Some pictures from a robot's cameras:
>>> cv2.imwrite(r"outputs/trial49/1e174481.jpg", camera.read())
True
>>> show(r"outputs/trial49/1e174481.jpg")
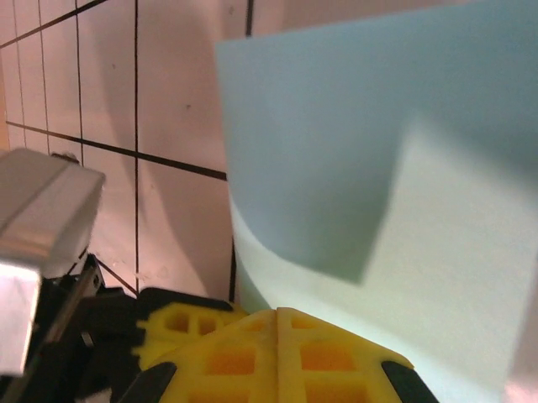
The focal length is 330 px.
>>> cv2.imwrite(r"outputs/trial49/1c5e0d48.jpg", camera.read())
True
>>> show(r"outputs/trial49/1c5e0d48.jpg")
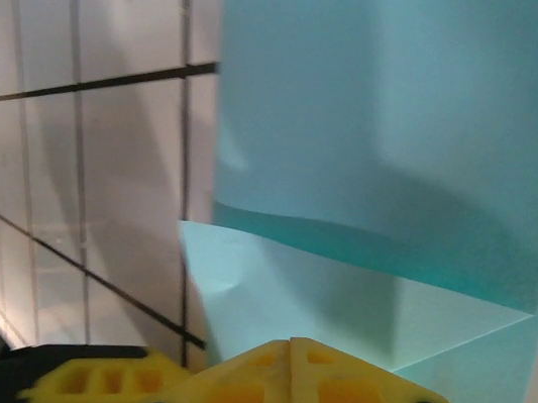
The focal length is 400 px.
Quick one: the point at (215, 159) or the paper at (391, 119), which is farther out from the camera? the point at (215, 159)
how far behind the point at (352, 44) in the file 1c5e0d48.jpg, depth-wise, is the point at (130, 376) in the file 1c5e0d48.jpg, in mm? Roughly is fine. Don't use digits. forty-one millimetres
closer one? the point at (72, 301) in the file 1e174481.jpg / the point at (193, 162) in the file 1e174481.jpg the point at (72, 301) in the file 1e174481.jpg
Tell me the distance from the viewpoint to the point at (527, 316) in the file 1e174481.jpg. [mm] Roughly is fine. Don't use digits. eighty-three millimetres
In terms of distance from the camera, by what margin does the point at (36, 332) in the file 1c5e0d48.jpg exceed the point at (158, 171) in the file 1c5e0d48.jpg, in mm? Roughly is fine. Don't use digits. one hundred forty-seven millimetres
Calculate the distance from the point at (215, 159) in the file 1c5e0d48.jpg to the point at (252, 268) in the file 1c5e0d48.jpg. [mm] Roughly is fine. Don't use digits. thirty-nine millimetres
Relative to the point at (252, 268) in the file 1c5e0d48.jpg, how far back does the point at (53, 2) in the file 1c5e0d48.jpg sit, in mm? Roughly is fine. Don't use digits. one hundred two millimetres
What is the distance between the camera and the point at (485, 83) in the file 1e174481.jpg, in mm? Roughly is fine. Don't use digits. eighty-three millimetres
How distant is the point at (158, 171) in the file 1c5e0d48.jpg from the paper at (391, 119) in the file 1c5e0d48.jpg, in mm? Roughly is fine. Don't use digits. one hundred three millimetres
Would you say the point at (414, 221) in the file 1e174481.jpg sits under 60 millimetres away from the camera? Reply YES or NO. NO
